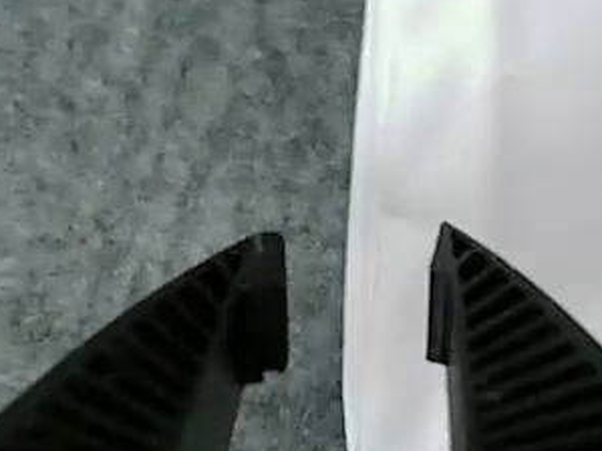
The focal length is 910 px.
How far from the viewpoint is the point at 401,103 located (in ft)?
0.490

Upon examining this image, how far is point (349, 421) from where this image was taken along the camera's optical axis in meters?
0.164

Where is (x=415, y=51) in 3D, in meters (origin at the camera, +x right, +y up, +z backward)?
(0.019, 0.028, -0.147)

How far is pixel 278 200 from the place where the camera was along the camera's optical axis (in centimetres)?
15.7

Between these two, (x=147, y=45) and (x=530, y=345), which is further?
(x=147, y=45)

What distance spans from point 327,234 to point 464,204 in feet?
0.078

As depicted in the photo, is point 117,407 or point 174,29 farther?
point 174,29

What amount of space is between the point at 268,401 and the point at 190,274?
0.054 m

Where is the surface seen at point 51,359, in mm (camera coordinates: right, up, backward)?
(-44, -23, -167)

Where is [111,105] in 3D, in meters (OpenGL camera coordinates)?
(-0.032, 0.020, -0.155)

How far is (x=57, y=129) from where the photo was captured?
156 mm

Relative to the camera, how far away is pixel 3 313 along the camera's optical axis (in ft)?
0.543

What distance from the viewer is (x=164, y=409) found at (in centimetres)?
9.8

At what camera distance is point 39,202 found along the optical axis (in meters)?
0.160

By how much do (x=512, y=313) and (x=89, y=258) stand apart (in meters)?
0.081

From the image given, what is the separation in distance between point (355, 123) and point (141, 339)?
0.060m

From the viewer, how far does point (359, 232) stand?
0.511 ft

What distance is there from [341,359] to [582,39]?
0.068m

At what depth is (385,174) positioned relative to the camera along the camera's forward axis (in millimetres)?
152

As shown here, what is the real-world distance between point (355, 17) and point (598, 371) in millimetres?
73

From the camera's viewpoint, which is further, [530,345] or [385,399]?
[385,399]
